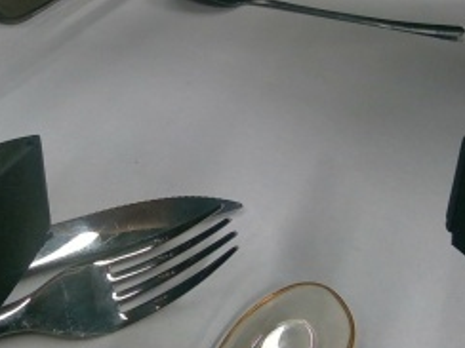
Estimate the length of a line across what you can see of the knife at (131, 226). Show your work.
True span ≈ 1.6 cm
Edge pixels: (127, 206), (136, 249)
Apparent span = √((136 − 127)² + (249 − 206)²) = 44 px
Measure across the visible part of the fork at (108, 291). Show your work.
True span ≈ 2.2 cm
Edge pixels: (99, 260), (120, 327)
Apparent span = √((120 − 99)² + (327 − 260)²) = 70 px
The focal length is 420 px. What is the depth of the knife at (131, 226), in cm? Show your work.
Depth = focal length × true span ÷ apparent span = 420 × 1.6 ÷ 44 = 15.3 cm
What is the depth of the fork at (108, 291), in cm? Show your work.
Depth = focal length × true span ÷ apparent span = 420 × 2.2 ÷ 70 = 13.2 cm
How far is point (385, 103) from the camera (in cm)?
20.5
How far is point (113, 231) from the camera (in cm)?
14.3
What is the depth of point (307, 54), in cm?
22.5
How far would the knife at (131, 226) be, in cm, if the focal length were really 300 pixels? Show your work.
Depth = focal length × true span ÷ apparent span = 300 × 1.6 ÷ 44 = 10.9 cm
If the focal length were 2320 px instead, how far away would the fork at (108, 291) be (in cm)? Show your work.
Depth = focal length × true span ÷ apparent span = 2320 × 2.2 ÷ 70 = 72.9 cm
